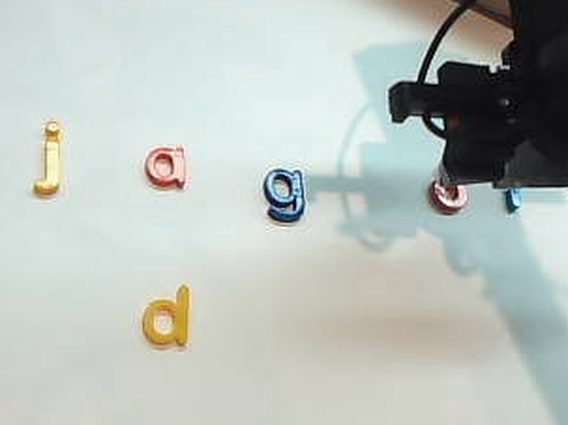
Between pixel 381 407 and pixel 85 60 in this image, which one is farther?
pixel 85 60

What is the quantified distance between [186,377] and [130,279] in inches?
2.34

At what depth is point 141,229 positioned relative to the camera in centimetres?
46.9

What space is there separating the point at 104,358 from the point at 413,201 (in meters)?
0.211

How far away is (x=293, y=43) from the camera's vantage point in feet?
1.814

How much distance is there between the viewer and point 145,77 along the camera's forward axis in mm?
511

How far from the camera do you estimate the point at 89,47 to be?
20.00 inches

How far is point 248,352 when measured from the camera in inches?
18.00

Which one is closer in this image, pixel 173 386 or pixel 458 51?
pixel 173 386

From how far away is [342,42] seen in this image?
0.566m

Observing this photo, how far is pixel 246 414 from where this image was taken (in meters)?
0.443

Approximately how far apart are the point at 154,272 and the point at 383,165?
6.40 inches

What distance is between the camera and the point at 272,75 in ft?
1.766

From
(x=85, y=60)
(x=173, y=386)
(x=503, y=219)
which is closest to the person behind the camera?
(x=173, y=386)

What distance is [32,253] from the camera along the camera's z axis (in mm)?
447

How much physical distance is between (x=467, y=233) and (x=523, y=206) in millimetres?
51

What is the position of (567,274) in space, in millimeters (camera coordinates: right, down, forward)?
(186, 40, 542)

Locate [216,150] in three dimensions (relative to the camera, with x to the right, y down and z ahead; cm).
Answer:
(-3.9, -3.6, 50.4)

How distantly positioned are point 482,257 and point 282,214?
134mm

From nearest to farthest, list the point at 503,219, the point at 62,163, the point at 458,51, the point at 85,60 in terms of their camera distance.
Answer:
1. the point at 62,163
2. the point at 85,60
3. the point at 503,219
4. the point at 458,51

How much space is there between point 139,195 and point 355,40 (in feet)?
0.619

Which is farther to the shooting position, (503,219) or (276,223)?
(503,219)

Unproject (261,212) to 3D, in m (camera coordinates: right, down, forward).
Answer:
(-0.013, 0.000, 0.495)
